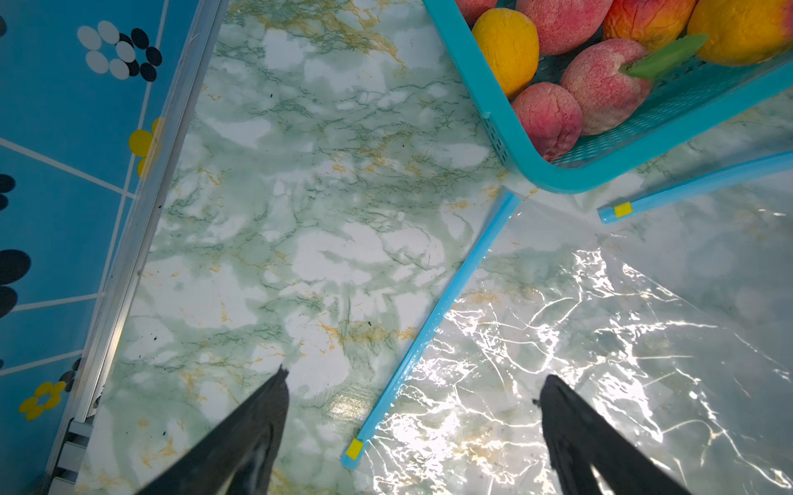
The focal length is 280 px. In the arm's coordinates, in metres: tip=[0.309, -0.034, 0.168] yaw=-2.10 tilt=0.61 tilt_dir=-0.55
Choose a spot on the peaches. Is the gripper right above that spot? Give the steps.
Peaches: at (547, 117)
Spot straight below the gripper: (408, 318)
Error right in the image ≈ 0.105 m
Error up in the image ≈ 0.145 m
Image right, in the arm's axes = (cos(yaw), sin(yaw)) = (cos(-2.10), sin(-2.10)) = (-0.505, -0.863)
Image up, in the arm's axes = (-sin(yaw), cos(yaw)) = (0.863, -0.505)
Move = error right · image right + error up · image up = 0.105 · (-0.505, -0.863) + 0.145 · (0.863, -0.505) = (0.072, -0.164) m
Goal = tip + move = (0.309, -0.034) + (0.072, -0.164) = (0.381, -0.198) m
Distance to move = √(0.072² + (-0.164)²) = 0.179 m
Lined up (within 0.02 m)? 0.179 ≥ 0.02, so no
